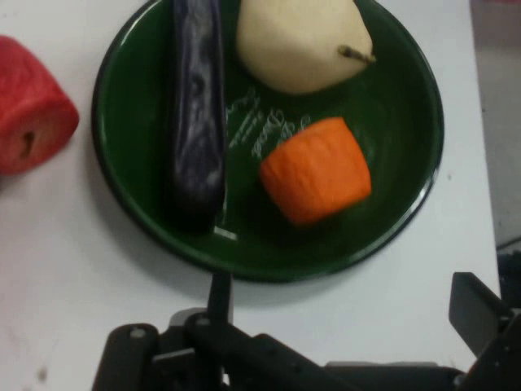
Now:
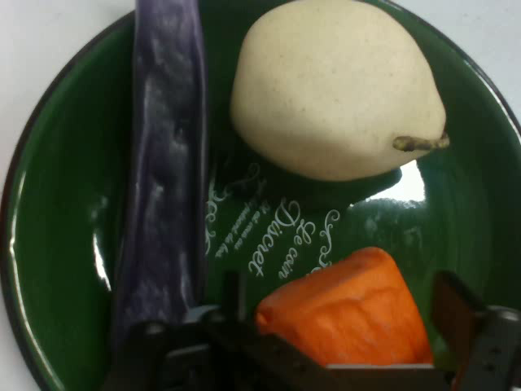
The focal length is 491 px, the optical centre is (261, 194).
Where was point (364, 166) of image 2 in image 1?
[322, 71]
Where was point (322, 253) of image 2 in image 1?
hidden
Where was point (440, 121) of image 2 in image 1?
[369, 45]
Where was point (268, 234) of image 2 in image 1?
[263, 131]
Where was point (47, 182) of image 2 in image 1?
[117, 94]
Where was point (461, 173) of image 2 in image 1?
[389, 85]
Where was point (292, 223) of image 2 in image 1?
[279, 124]
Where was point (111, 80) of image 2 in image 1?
[155, 31]
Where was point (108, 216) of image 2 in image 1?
[155, 123]
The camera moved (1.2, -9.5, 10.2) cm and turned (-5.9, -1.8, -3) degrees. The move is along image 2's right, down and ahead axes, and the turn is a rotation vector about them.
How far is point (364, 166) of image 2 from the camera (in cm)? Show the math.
In image 1: (322, 71)
Lens distortion: small
Without the rotation = (322, 71) rotated by (5.9, 1.8, 3) degrees = (348, 19)
Disparity in y = 19 - 166 = -147 px
Pixels from centre = 19 - 194 = -175 px
Depth = (focal length · move down - pixels from centre · move ahead) / disparity = (491 · (-9.5) - (-175) · 10.2) / (-147) = (-4664.5 - (-1785)) / (-147) = -2879.5 / (-147) = 19.6 cm
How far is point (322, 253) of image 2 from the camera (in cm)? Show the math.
In image 1: hidden, so can't triangulate
Estimated depth ≈ 22.5 cm
